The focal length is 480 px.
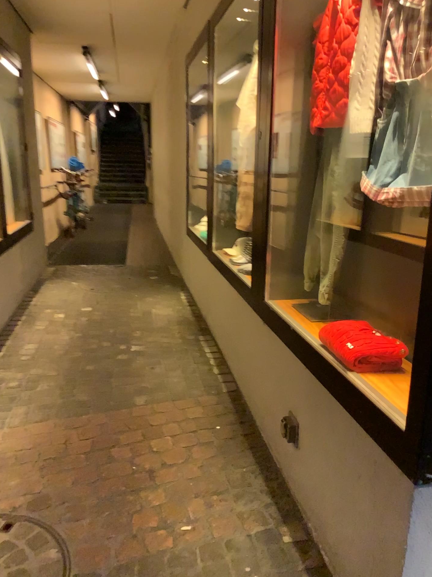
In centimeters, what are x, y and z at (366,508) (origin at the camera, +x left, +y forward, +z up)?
(-40, 127, -58)

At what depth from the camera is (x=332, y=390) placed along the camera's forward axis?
146 centimetres

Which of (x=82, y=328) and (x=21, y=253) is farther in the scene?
(x=21, y=253)

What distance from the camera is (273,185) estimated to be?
2.09 m

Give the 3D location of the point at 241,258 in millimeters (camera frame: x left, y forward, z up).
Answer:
(-132, 2488, 156)

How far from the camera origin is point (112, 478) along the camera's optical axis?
198cm

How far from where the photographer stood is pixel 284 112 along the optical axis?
2.00 m

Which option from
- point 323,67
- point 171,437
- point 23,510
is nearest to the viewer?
point 323,67

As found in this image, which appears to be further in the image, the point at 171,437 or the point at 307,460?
the point at 171,437

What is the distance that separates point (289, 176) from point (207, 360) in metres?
1.50

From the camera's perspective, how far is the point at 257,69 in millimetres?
2067

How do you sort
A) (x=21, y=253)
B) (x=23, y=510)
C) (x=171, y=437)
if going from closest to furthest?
(x=23, y=510), (x=171, y=437), (x=21, y=253)

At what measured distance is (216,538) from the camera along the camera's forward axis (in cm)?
168

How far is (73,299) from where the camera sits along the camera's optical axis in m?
4.38

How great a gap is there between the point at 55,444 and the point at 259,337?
3.42 feet

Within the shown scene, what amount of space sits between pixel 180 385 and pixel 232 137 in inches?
61.6

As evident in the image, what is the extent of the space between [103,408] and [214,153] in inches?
75.4

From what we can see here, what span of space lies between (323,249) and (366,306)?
0.89ft

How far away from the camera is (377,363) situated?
1432 mm

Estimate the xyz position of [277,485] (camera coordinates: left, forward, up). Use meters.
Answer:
(-0.25, 1.96, -0.80)

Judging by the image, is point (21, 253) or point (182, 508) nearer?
point (182, 508)

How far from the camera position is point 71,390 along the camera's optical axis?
106 inches

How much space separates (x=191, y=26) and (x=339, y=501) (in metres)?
4.02
